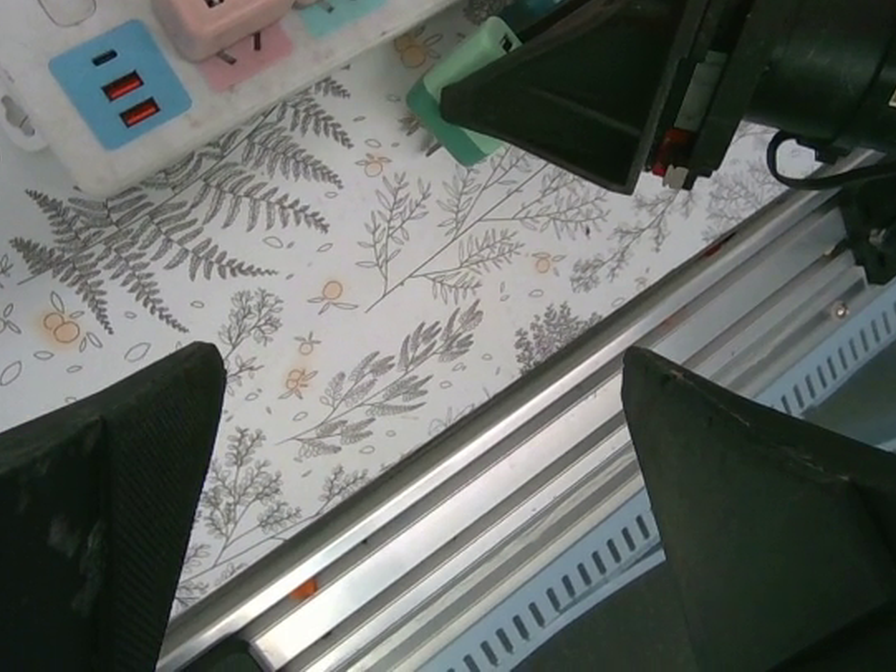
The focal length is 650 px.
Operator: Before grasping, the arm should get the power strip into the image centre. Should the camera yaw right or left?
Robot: left
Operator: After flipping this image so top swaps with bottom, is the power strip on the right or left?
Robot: left
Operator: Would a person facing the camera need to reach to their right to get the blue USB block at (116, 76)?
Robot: yes
